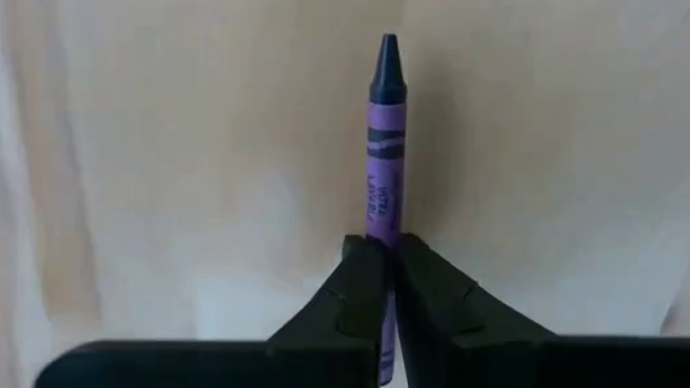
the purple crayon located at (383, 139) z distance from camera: 3.5 in
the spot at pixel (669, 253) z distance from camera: 4.5 in
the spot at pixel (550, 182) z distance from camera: 4.2 in
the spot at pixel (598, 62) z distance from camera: 3.7 in
